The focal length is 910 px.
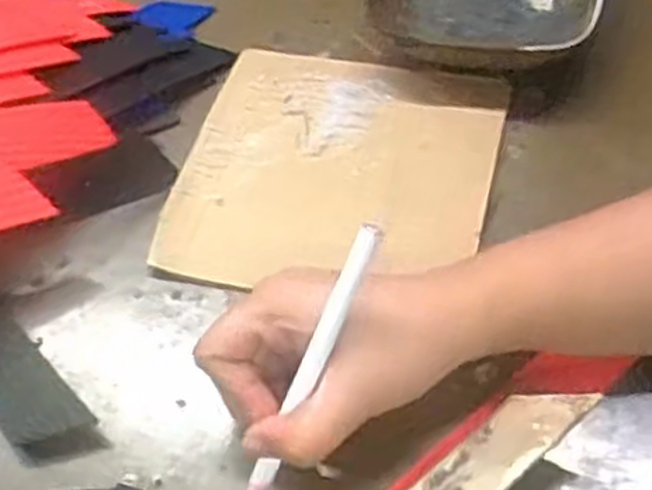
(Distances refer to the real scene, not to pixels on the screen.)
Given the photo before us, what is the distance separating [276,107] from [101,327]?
0.153 m

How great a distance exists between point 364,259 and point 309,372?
0.170 ft

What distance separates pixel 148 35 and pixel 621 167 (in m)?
0.278

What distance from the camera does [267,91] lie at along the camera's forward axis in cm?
50.6

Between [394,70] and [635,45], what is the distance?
0.467 ft

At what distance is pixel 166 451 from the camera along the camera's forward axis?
15.76 inches

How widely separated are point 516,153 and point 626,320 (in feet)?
0.433

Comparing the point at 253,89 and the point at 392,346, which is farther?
the point at 253,89

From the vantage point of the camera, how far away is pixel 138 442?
0.405m

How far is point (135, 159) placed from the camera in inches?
18.64

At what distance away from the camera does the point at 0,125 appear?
45.5 centimetres

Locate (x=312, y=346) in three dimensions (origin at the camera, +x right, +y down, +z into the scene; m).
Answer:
(-0.005, 0.039, 0.351)

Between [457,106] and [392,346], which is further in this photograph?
[457,106]

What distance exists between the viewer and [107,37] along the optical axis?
0.512m

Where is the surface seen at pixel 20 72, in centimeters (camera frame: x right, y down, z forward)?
(-15.9, -9.0, 47.4)

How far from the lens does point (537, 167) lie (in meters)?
0.470

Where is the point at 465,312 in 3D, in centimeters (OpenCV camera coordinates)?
(5.6, 2.7, 36.4)

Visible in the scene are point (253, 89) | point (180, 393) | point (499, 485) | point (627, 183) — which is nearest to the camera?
point (499, 485)

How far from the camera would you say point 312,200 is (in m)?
0.465

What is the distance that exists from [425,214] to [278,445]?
15.6 centimetres

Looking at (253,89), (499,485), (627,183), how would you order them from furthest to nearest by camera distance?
(253,89) → (627,183) → (499,485)

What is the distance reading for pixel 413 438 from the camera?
0.398 metres

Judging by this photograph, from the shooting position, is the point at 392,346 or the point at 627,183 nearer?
the point at 392,346
